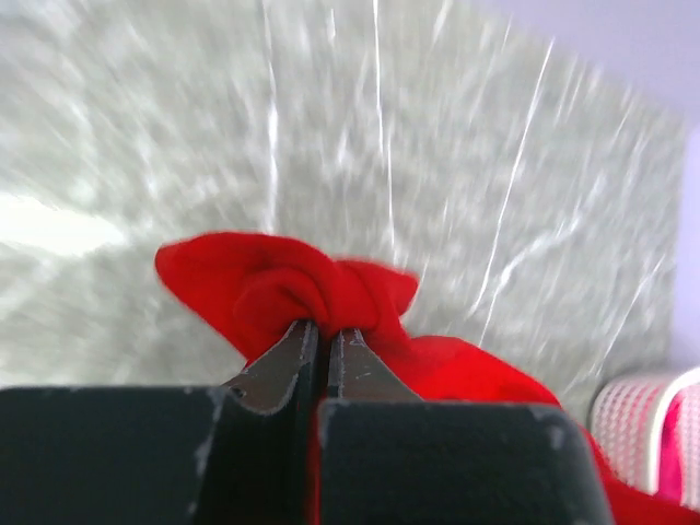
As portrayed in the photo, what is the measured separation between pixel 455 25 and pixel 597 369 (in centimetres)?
44.4

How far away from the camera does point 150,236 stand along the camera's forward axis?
0.941 ft

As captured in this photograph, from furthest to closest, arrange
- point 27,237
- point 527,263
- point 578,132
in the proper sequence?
point 578,132
point 527,263
point 27,237

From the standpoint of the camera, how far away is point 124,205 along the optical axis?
0.279m

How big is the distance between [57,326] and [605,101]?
2.070ft

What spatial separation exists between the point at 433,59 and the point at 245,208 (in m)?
0.235

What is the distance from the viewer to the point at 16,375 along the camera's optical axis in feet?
0.827

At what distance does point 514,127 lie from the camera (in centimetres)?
45.9

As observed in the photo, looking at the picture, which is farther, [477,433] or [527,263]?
[527,263]

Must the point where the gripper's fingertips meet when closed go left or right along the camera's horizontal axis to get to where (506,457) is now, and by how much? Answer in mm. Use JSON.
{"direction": "right", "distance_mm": 17}

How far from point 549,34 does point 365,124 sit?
270 mm

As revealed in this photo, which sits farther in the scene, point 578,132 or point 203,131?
point 578,132

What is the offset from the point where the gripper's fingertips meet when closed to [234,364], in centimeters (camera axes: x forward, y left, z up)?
(16.7, 7.8, -5.6)

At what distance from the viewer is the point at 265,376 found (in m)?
0.085

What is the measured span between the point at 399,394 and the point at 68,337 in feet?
0.865

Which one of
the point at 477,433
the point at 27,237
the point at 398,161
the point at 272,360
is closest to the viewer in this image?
the point at 477,433

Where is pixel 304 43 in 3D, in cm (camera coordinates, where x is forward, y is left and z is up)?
(33.9, 3.5, 17.7)

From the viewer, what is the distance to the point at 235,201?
0.315m

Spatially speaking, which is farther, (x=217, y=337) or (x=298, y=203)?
(x=298, y=203)

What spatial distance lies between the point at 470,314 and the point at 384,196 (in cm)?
15.3

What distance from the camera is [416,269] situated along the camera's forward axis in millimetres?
397

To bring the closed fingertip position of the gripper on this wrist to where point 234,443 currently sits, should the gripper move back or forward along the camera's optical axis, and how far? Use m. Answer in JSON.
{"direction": "back", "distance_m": 0.107}

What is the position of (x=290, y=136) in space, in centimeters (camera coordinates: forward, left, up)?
(33.5, 4.5, 10.1)

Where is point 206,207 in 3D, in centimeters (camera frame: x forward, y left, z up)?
(30.4, 10.1, 4.1)

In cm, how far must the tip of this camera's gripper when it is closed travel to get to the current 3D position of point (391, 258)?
23.9

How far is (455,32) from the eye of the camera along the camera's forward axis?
16.39 inches

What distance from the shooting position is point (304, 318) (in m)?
0.130
